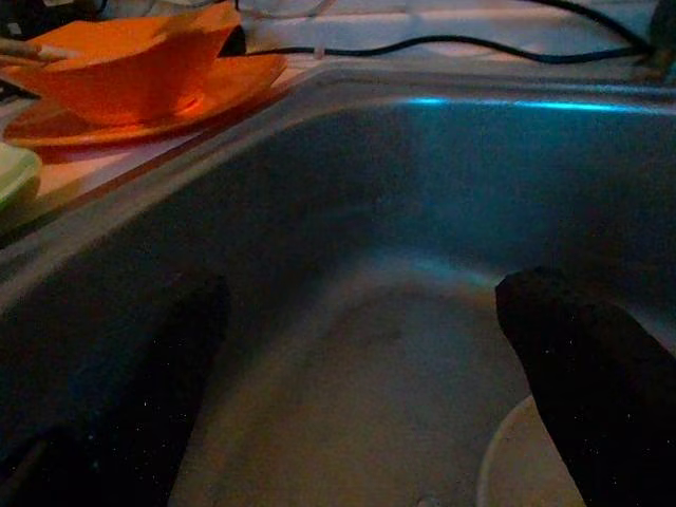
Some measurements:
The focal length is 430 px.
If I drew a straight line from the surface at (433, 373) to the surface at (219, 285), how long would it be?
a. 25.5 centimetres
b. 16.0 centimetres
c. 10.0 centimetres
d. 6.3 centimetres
a
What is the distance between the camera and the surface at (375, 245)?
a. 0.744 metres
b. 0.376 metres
b
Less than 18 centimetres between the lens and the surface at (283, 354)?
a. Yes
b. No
b
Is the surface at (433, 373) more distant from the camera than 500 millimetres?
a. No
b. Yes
a
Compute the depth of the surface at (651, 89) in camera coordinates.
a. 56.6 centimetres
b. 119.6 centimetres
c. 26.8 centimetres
c
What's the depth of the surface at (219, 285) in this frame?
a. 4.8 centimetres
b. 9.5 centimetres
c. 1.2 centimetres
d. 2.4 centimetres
b
